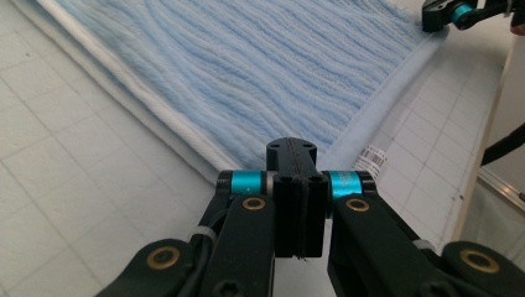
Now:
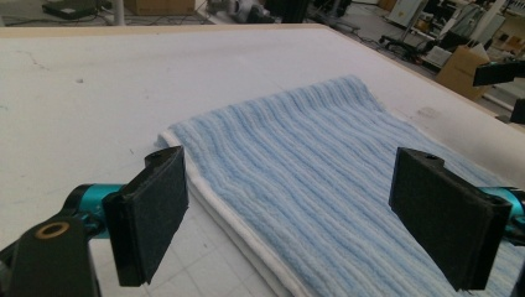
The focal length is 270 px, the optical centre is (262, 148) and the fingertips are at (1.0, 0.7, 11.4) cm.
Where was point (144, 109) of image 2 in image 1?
out of view
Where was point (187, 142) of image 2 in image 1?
out of view
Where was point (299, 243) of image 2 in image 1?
[137, 39]
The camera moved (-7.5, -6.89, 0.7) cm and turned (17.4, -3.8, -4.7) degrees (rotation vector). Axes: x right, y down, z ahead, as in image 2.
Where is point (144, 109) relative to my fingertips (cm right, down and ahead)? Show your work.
Match in image 1: out of view, so can't triangulate
Depth ≈ 22.8 cm
Right of the camera = (x − centre x) × depth ÷ focal length = (144 − 262) × 22.8 ÷ 270 = -10.0 cm
Down from the camera = (y − centre y) × depth ÷ focal length = (109 − 148) × 22.8 ÷ 270 = -3.3 cm
From the fingertips = (right, down, depth) − fingertips = (-10.0, -3.3, 22.8) − (1.0, 0.7, 11.4) = (-11.0, -4.0, 11.4) cm
If I closed now, would that point be between the fingertips? no
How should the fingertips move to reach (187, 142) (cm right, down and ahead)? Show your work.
Match in image 1: out of view, so can't triangulate
Depth ≈ 20.2 cm
Right of the camera = (x − centre x) × depth ÷ focal length = (187 − 262) × 20.2 ÷ 270 = -5.6 cm
Down from the camera = (y − centre y) × depth ÷ focal length = (142 − 148) × 20.2 ÷ 270 = -0.4 cm
From the fingertips = (right, down, depth) − fingertips = (-5.6, -0.4, 20.2) − (1.0, 0.7, 11.4) = (-6.6, -1.1, 8.8) cm
If I closed now, would that point be between the fingertips? no
